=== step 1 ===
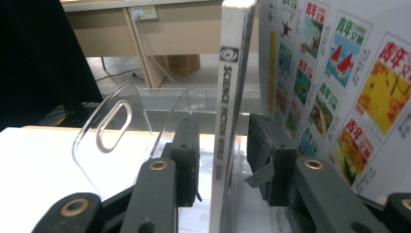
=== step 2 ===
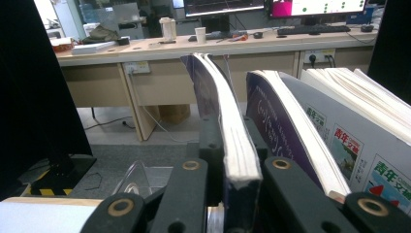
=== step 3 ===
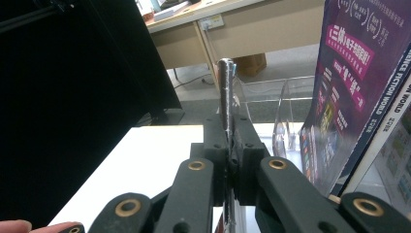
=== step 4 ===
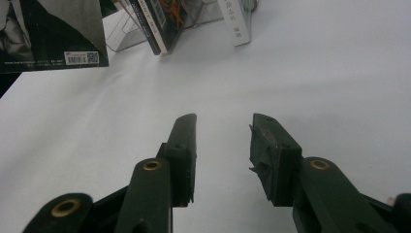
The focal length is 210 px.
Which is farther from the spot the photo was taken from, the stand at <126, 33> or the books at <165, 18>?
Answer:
the stand
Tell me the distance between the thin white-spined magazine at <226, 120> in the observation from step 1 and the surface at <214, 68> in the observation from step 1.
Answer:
roughly 79.6 inches
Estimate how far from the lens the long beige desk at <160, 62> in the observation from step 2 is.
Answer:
roughly 57.2 inches
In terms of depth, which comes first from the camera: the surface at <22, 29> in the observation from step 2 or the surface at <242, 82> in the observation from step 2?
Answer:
the surface at <22, 29> in the observation from step 2
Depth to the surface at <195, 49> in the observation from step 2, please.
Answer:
roughly 54.4 inches
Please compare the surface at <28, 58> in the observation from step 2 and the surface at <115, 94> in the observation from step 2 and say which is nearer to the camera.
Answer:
the surface at <28, 58> in the observation from step 2
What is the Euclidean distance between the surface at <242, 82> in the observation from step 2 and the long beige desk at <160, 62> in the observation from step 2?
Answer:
roughly 23.0 inches
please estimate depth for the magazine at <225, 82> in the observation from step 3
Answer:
roughly 3.7 inches
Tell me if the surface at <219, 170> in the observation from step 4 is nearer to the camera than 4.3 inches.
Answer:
no
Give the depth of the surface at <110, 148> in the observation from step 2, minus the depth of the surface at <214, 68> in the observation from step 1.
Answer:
-11.3 inches
